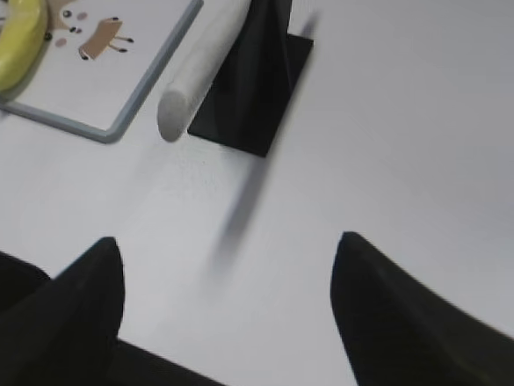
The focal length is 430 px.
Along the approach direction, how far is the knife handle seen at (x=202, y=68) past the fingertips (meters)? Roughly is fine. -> Still 0.15 meters.
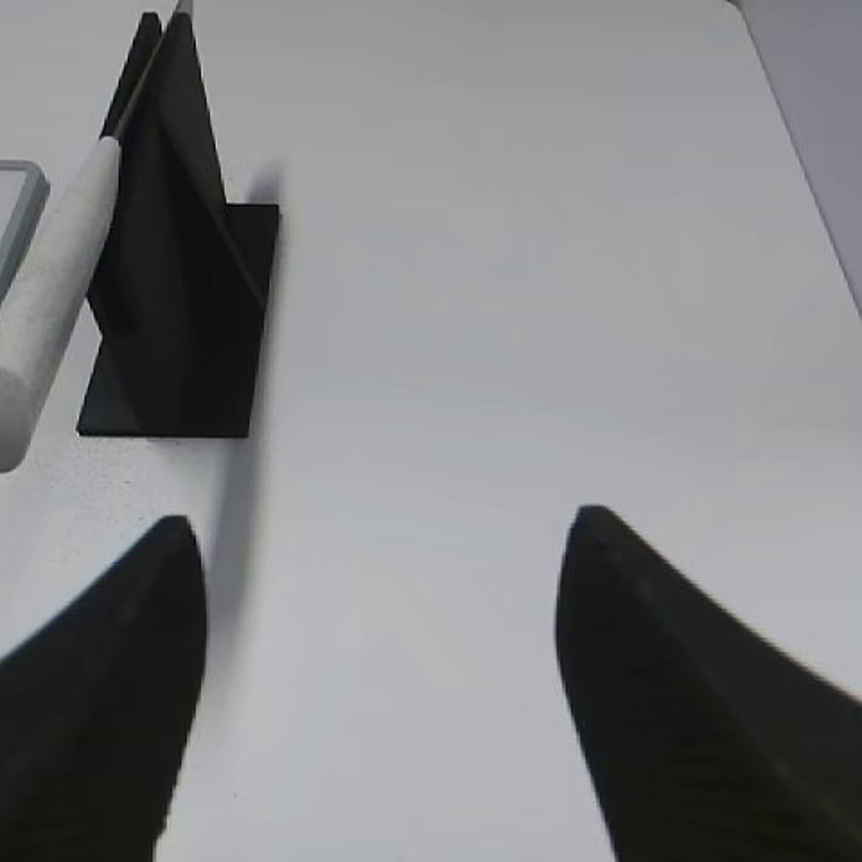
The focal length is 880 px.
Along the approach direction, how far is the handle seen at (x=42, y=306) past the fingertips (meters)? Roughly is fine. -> Still 0.15 meters.
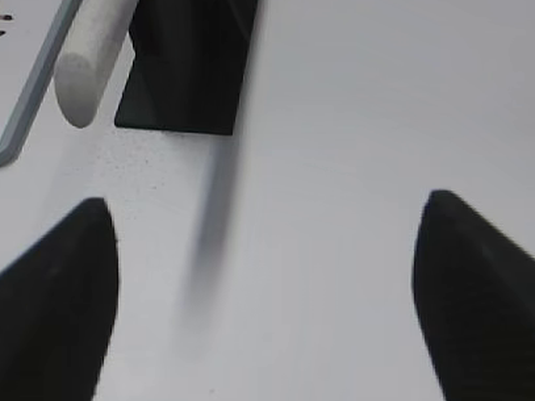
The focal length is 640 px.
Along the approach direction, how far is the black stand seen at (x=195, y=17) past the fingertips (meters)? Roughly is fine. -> Still 0.29 meters.
